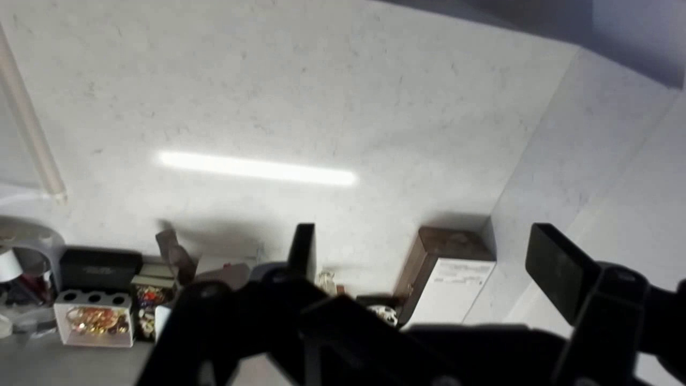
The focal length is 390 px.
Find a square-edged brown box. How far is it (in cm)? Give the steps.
Position in the image: (451, 261)
Opposite edges: (404, 266), (477, 294)
Size in the image = sqrt((477 - 404)**2 + (294 - 266)**2) = 78 px
Physical size ~ 14.3 cm
Distance from the camera = focal length * physical size / size in the image = 390 * 14.3 / 78 = 71.5 cm
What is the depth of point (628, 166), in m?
0.50
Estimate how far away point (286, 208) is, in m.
0.65
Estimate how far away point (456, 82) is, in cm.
55.7
